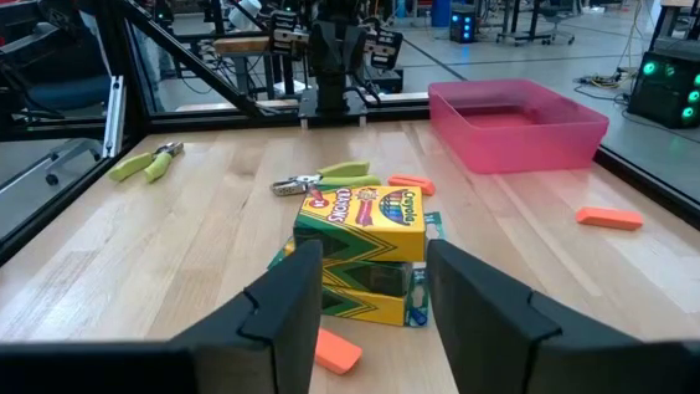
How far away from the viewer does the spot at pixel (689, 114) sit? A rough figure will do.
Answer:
~293 centimetres
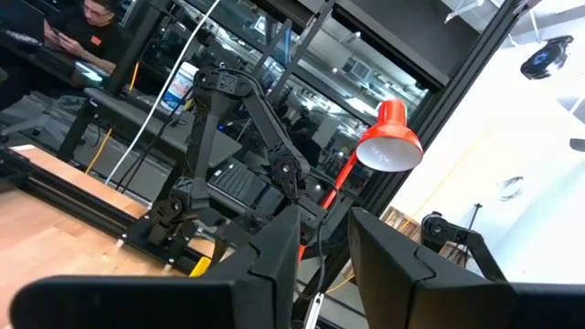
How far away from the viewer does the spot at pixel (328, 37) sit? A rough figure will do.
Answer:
~322 centimetres
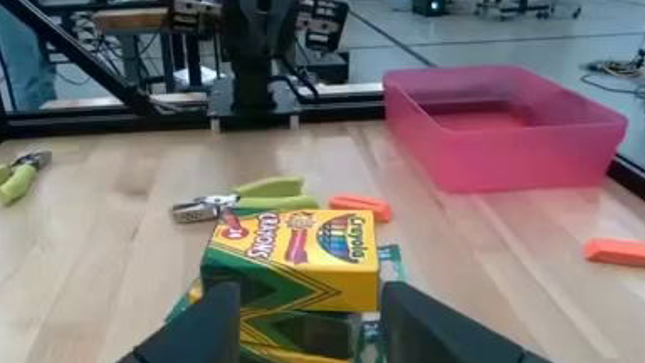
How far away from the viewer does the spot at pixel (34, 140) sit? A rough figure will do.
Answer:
~70 centimetres
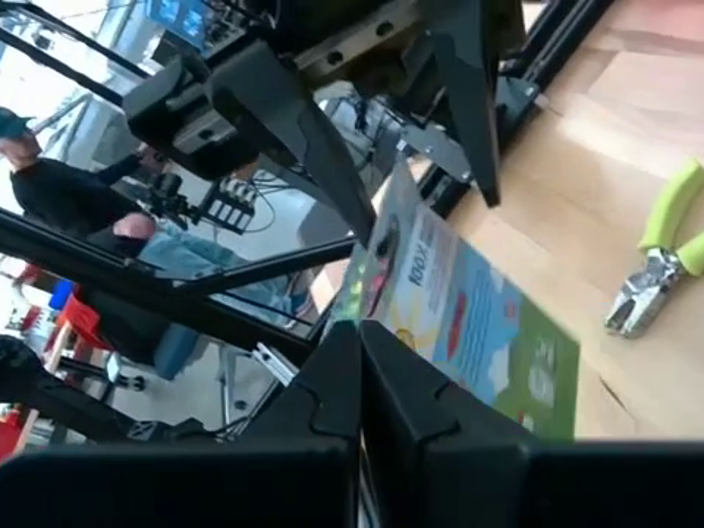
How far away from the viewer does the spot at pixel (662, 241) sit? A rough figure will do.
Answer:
~34 centimetres
